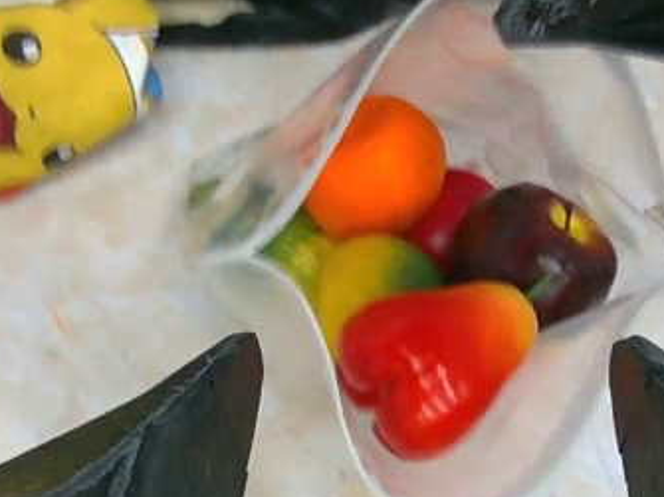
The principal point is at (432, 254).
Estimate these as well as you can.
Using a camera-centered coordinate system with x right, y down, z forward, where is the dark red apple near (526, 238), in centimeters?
(4.1, -0.7, 34.0)
